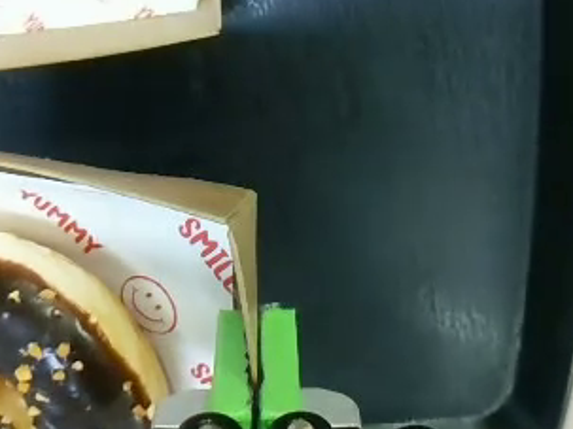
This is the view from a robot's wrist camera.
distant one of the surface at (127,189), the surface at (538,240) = surface at (538,240)
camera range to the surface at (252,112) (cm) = 25.3
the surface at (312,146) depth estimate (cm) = 25.8
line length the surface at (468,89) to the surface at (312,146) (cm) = 6.2
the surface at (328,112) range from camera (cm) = 25.1
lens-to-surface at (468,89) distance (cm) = 24.5
